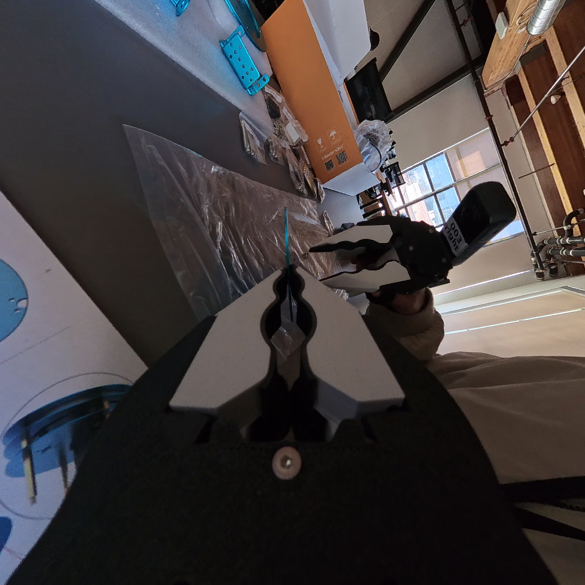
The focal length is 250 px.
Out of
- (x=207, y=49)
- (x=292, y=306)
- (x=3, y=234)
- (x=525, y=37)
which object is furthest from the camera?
(x=525, y=37)

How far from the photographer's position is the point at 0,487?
0.075 m

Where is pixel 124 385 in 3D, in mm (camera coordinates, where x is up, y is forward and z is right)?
(-41, 109, -75)

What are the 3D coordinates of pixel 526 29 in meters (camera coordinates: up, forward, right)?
(3.627, 3.379, 3.216)

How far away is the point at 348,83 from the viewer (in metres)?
1.979

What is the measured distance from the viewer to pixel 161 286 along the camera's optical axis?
0.457ft

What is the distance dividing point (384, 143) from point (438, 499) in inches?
29.24

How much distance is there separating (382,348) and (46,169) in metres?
0.159

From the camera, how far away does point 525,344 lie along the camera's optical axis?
10.087 feet

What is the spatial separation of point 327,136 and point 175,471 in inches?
19.73

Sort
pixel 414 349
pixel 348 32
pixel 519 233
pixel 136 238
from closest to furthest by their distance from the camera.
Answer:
pixel 136 238 < pixel 414 349 < pixel 348 32 < pixel 519 233

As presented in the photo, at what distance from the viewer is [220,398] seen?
2.59 inches

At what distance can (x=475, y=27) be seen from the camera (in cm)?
445.3

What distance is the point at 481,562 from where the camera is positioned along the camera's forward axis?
0.126ft

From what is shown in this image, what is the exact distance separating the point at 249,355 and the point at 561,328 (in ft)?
14.985

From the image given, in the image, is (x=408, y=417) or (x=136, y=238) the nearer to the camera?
(x=408, y=417)

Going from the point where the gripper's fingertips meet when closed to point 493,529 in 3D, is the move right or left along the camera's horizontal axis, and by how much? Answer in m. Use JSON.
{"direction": "right", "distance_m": 0.036}

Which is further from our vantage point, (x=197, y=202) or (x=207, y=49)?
(x=207, y=49)

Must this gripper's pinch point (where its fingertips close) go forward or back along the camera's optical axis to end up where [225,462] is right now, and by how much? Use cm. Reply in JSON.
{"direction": "back", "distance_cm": 10.3}

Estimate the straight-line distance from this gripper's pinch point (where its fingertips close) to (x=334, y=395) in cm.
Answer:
9.6

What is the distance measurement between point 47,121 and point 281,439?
0.228 metres

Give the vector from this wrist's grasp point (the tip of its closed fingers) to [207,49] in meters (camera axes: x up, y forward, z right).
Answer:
(0.235, 0.099, -0.087)

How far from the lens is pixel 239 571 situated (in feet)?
0.123

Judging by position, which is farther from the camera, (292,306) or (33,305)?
(292,306)

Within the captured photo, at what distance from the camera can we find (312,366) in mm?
75

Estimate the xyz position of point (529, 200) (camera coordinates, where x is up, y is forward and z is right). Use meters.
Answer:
(1.738, 4.614, 4.448)

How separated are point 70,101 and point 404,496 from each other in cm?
20.8
